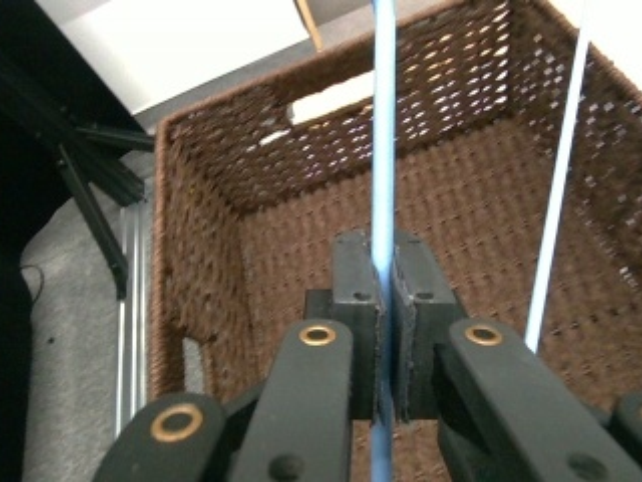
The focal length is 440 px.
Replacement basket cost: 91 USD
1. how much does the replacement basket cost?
91 USD
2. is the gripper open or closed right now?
Closed on something thin
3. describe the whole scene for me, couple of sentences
A dark two-jaw gripper is closed around a thin light blue strip, with another pale strip off to the right. Below is a brown woven basket with a handle slot in its side. Around it are grey carpet, a black frame with a metal rail on the left, and a white surface at the top.
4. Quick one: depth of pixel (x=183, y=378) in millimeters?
224 millimeters.
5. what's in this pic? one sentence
A dark gripper pinches a thin light blue strip above a brown woven basket.
